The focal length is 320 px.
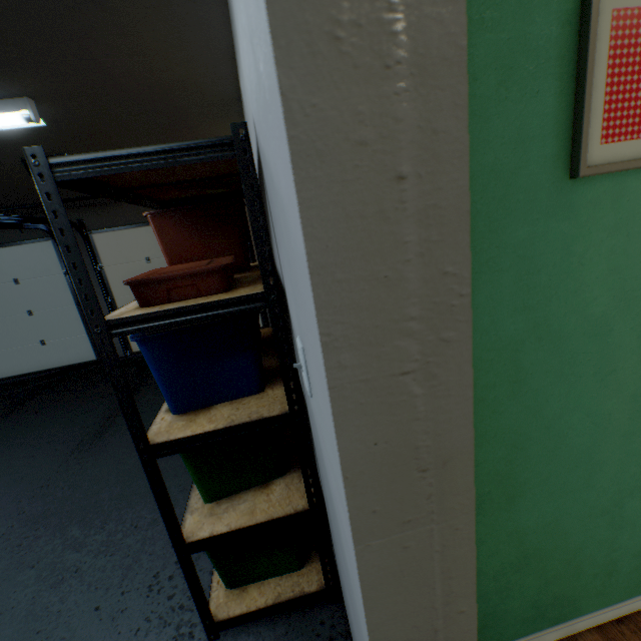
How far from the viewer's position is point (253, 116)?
2.92 feet

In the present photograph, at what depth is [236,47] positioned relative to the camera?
1.11 meters

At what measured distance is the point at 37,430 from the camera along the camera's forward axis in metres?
3.54

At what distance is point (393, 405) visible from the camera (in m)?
0.43

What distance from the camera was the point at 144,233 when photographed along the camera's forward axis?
5164mm

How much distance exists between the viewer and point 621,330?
0.82 m

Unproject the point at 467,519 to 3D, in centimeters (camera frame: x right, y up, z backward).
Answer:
(23, -32, -51)

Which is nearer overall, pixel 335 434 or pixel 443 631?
pixel 335 434

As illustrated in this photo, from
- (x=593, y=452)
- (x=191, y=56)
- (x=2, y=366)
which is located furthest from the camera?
(x=2, y=366)

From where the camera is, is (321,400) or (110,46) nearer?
(321,400)

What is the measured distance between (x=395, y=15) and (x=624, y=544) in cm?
159

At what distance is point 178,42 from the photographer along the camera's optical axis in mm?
1296

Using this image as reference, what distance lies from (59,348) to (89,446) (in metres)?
3.25

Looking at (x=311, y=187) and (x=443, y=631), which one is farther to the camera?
(x=443, y=631)

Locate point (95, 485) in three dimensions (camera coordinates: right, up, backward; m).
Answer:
(-1.78, -1.30, -2.53)

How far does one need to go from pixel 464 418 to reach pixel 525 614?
3.75 feet

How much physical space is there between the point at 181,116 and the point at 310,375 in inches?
85.0

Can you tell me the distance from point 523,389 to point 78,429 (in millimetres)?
4169

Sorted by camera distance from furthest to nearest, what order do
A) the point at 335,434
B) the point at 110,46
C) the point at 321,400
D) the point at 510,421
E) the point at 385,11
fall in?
the point at 110,46 → the point at 510,421 → the point at 321,400 → the point at 335,434 → the point at 385,11

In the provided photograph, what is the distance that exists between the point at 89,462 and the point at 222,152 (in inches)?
123

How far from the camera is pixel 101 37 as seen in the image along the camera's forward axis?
119 centimetres

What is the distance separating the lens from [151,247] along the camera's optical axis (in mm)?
5234

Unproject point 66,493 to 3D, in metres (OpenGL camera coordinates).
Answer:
(-1.98, -1.35, -2.50)
